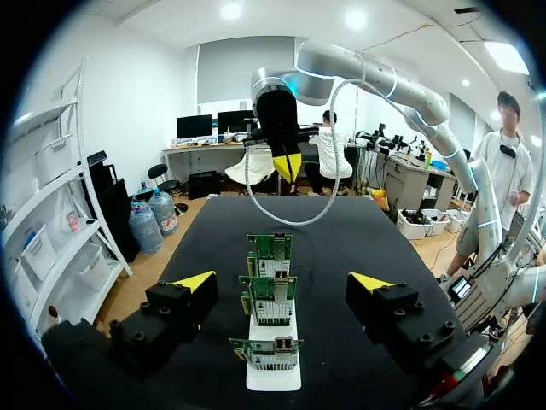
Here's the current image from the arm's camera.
From the lens, the spot at pixel x=152, y=231 is about 130 cm away.
From the viewpoint of this photo, the spot at pixel x=386, y=133 is 255 cm away.
Depth comparison of the spot at pixel x=372, y=153 and the spot at pixel x=298, y=131: the farther is the spot at pixel x=372, y=153.
Measured from the camera, the spot at pixel x=317, y=212 is 61 cm away.
The range from the camera to the spot at pixel x=202, y=188 is 247 cm.
